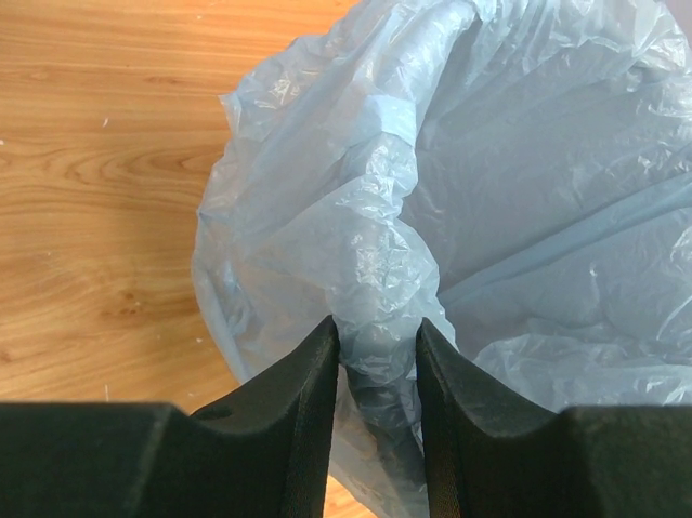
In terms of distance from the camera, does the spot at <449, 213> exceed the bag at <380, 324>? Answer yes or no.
Yes.
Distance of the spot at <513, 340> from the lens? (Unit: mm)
Approximately 313 mm.
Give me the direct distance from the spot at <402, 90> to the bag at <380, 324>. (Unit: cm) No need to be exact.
Approximately 7 cm.
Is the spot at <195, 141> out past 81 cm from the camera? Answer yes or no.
No.
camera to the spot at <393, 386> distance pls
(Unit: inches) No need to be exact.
Approximately 5 in.
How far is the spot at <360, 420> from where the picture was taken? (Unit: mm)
Approximately 137 mm.
